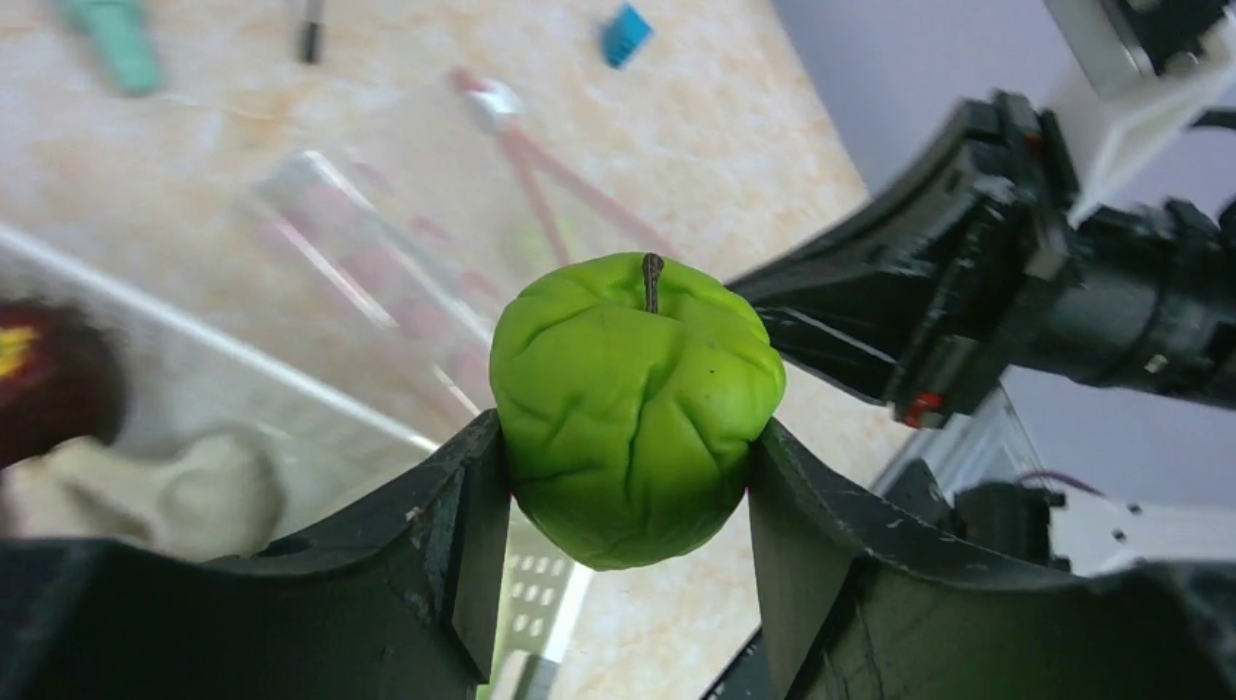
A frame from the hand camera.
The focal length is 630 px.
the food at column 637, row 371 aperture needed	5.8 cm
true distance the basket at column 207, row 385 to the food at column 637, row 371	26.5 cm
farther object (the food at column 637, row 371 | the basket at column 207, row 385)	the basket
